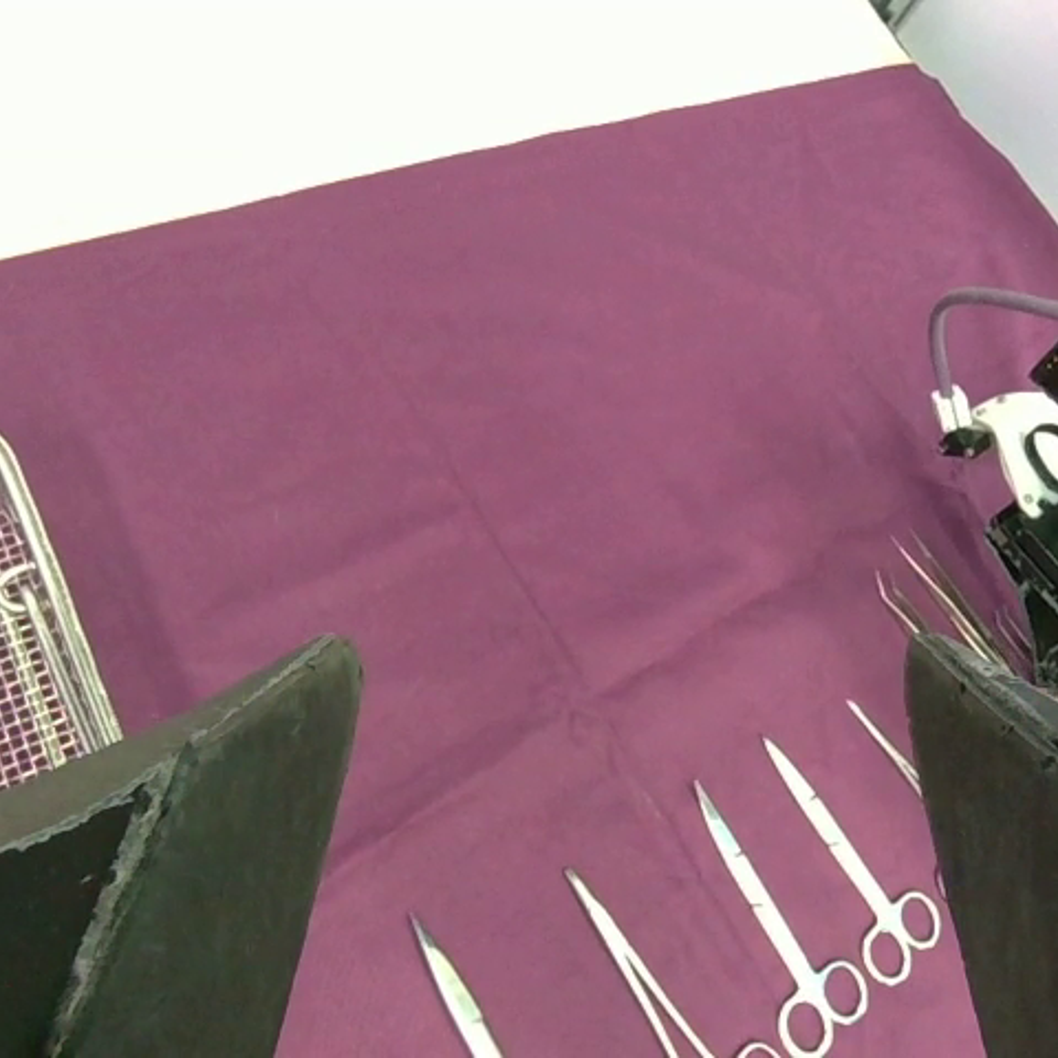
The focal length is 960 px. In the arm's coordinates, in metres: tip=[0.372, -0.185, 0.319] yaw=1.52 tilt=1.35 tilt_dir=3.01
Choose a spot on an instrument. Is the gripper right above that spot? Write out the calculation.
Instrument: at (810, 997)
Going straight down, the gripper lands at: (375, 873)
Error right in the picture ~ 0.208 m
Error up in the picture ~ -0.046 m
Picture right, in the arm's axes = (cos(yaw), sin(yaw)) = (cos(1.52), sin(1.52)) = (0.051, 0.999)
Picture up, in the arm's axes = (-sin(yaw), cos(yaw)) = (-0.999, 0.051)
Move = error right * picture right + error up * picture up = 0.208 * (0.051, 0.999) + (-0.046) * (-0.999, 0.051) = (0.057, 0.205) m
Goal = tip + move = (0.372, -0.185) + (0.057, 0.205) = (0.429, 0.020) m
Distance to move = sqrt(0.057**2 + 0.205**2) = 0.213 m
Lined up (within 0.02 m)? 0.213 >= 0.02, so no
